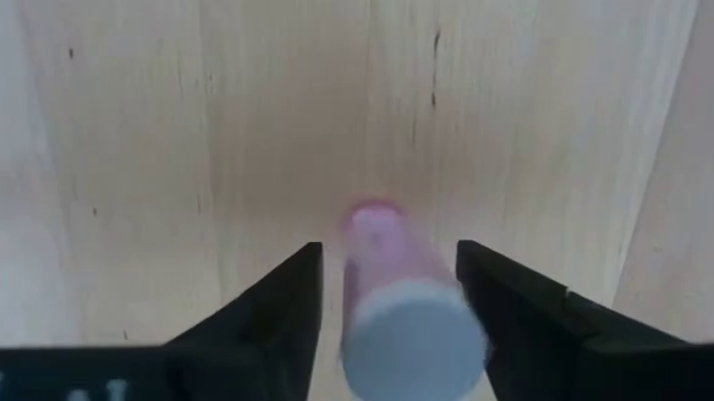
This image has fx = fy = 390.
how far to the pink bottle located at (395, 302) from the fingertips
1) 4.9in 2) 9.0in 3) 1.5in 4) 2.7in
3

